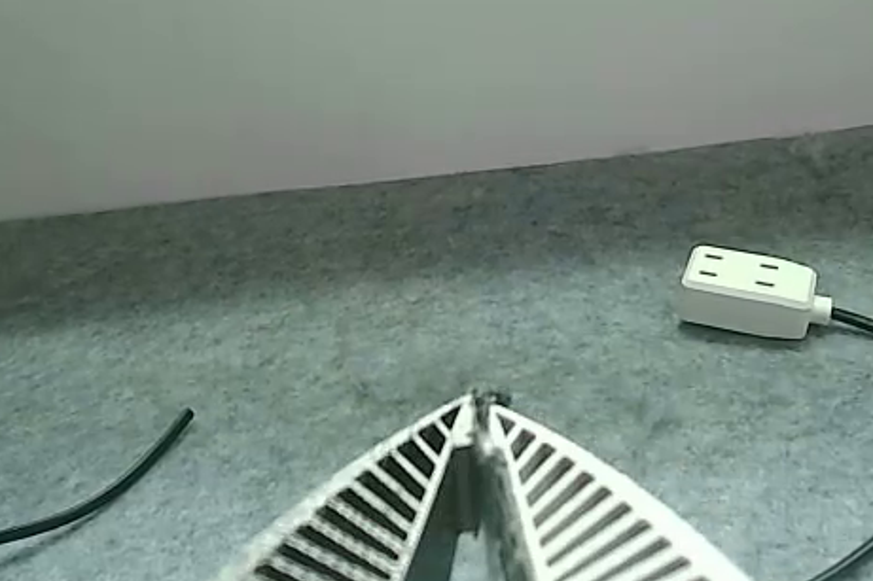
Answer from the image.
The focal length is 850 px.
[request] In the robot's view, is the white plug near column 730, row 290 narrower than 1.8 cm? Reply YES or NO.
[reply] NO
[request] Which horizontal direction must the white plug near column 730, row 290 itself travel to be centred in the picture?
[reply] left
